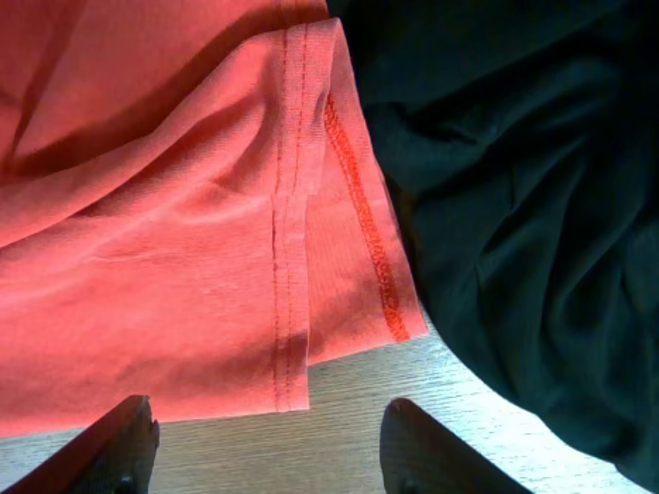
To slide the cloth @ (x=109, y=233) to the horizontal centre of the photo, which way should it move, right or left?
right
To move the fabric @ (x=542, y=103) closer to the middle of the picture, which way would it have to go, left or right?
left
